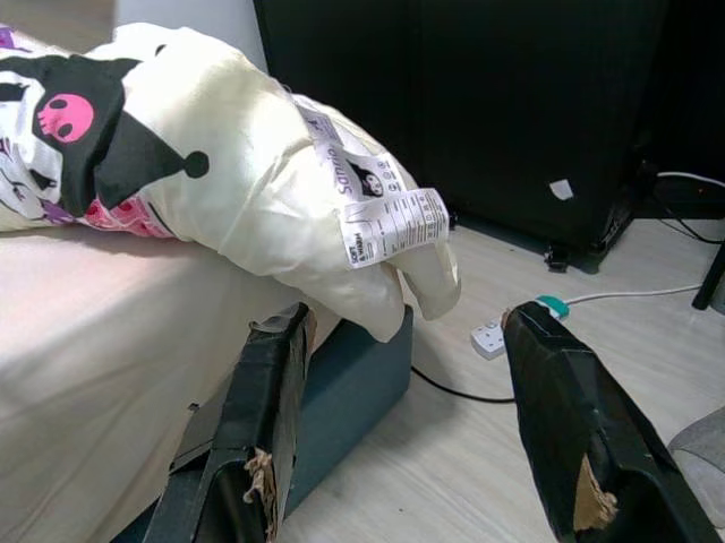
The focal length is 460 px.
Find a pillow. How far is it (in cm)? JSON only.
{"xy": [154, 135], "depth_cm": 34.3}
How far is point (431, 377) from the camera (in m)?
0.820
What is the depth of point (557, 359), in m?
0.080
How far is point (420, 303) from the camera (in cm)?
49.0
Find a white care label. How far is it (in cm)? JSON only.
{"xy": [391, 225], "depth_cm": 36.4}
